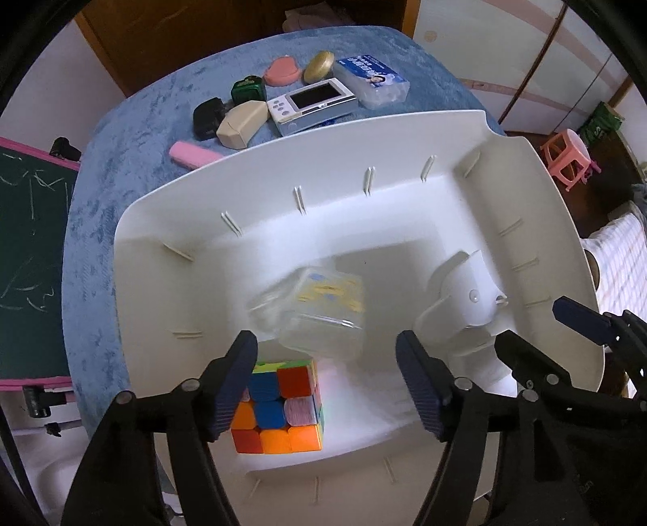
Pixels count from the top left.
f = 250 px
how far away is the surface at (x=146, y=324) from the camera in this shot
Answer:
~127 millimeters
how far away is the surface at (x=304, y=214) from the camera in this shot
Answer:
~206 millimeters
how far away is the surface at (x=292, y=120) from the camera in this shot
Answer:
~213 millimeters
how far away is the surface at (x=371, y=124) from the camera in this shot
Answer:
~131 millimeters
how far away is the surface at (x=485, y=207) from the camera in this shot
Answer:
~201 millimeters
